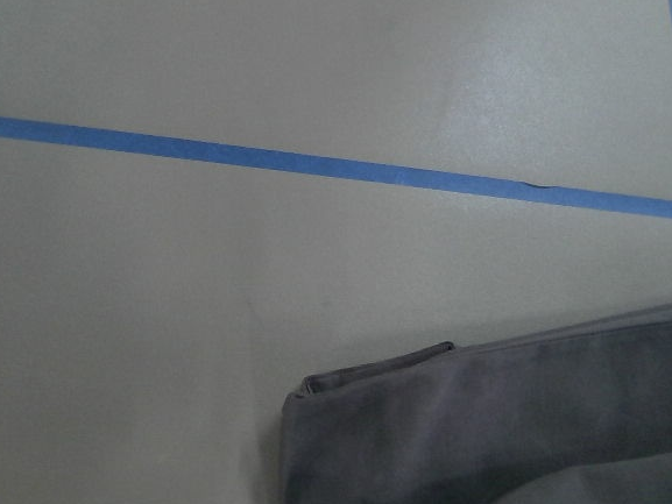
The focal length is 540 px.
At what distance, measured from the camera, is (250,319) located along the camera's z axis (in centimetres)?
24.1

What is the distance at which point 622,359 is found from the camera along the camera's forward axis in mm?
253

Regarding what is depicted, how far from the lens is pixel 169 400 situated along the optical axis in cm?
22.7

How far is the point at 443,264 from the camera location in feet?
0.850

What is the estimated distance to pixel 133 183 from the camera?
9.90 inches

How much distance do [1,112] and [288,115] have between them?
0.134 metres

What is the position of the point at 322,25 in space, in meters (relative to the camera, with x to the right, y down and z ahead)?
(-0.007, -0.121, 0.289)

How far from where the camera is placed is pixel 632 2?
1.056ft

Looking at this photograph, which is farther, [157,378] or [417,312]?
[417,312]

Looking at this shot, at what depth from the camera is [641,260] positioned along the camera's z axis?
274mm

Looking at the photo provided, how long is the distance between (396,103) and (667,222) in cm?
15.6

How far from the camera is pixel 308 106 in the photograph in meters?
0.274

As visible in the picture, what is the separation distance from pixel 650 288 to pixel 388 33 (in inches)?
7.46

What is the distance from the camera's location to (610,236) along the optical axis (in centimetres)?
27.6

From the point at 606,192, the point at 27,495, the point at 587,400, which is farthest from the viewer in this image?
the point at 606,192

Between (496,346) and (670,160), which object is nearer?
(496,346)

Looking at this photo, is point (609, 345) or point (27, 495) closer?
point (27, 495)

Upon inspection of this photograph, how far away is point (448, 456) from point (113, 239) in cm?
17.5

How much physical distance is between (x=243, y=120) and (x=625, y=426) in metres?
0.229

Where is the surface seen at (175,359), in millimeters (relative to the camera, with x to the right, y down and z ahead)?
(-69, 46, 232)

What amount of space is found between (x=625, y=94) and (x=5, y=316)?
331mm

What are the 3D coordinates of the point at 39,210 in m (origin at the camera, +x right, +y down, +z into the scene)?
(-0.133, -0.019, 0.243)

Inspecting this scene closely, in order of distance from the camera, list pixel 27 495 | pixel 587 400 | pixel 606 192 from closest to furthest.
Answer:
pixel 27 495 → pixel 587 400 → pixel 606 192
